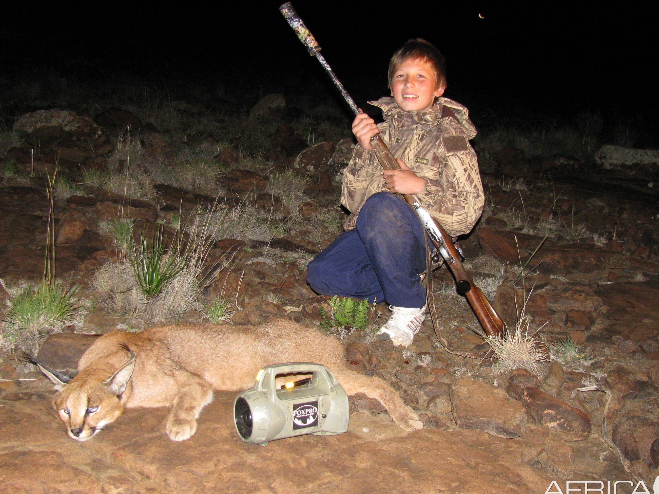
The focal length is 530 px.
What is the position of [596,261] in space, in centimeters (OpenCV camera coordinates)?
(271, 15, 548)

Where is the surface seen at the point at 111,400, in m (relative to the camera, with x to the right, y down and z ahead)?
(-1.15, 0.81, 2.82)

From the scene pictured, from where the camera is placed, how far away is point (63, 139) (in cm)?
755

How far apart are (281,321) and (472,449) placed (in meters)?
1.43

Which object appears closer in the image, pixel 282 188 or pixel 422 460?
pixel 422 460

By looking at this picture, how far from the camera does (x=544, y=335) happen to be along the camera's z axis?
427 centimetres

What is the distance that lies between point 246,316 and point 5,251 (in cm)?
217

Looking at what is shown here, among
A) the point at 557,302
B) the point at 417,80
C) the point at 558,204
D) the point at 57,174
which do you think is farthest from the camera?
the point at 558,204

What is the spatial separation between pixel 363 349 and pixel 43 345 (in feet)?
6.86

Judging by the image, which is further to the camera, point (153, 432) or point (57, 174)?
point (57, 174)

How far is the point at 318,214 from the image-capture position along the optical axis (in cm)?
650

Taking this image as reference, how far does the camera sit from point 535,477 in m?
2.77

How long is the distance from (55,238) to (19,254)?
1.37 ft

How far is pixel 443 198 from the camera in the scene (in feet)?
12.8

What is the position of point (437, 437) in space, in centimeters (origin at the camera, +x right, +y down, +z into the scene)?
(60, 107, 301)

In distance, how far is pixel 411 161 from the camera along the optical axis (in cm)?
407

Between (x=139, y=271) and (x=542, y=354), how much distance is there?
301 cm

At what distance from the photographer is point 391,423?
10.2 feet

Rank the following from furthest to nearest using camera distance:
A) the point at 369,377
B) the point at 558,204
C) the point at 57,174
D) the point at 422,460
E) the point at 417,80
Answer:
the point at 558,204
the point at 57,174
the point at 417,80
the point at 369,377
the point at 422,460

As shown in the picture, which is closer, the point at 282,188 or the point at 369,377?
the point at 369,377

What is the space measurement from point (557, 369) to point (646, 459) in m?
0.79

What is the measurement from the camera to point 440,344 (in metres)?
4.02

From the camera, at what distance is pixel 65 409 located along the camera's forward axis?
268 centimetres
